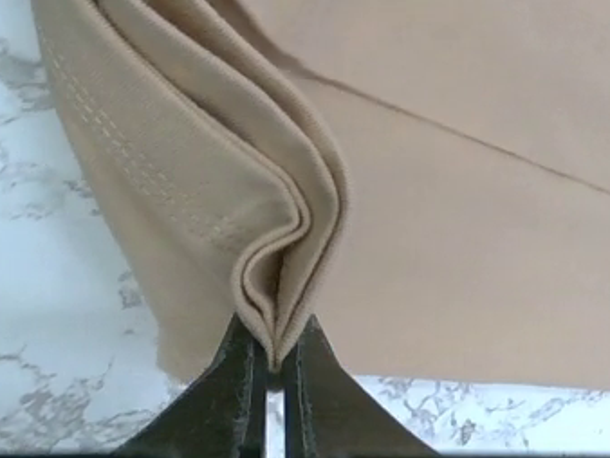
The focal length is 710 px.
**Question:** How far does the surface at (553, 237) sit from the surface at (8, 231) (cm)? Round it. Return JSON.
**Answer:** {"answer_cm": 20}

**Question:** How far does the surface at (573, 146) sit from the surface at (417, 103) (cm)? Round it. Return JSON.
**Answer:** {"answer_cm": 8}

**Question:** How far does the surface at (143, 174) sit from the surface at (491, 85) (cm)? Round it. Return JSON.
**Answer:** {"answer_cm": 14}

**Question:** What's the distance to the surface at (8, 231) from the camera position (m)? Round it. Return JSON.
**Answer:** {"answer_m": 0.17}

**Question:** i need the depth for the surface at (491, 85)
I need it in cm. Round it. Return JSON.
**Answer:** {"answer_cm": 23}

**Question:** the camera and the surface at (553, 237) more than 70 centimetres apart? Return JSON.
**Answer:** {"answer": false}

